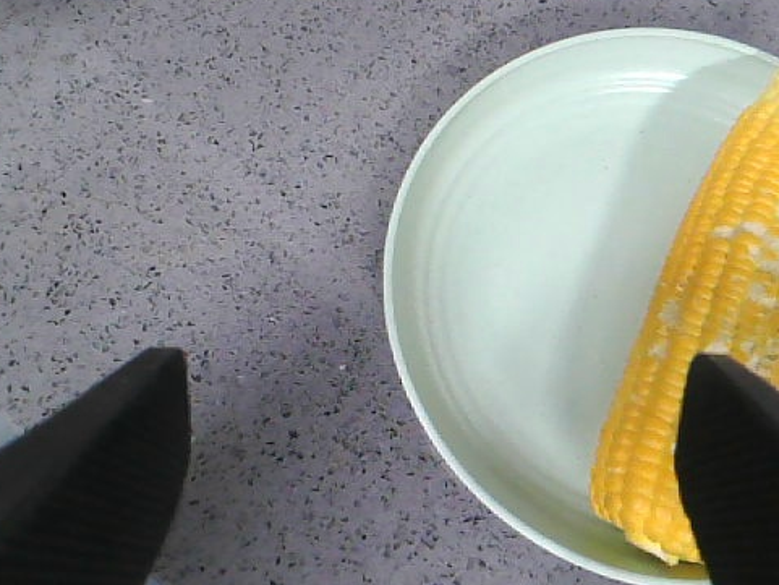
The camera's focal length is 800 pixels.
Operator: Swinging the camera right or left would put the corn closer to the centre of view. Which is it?
(a) right
(b) left
Robot: a
Operator: If this photo were printed as a transparency, would the corn appear on the left or right when viewed face-up?
(a) right
(b) left
Robot: a
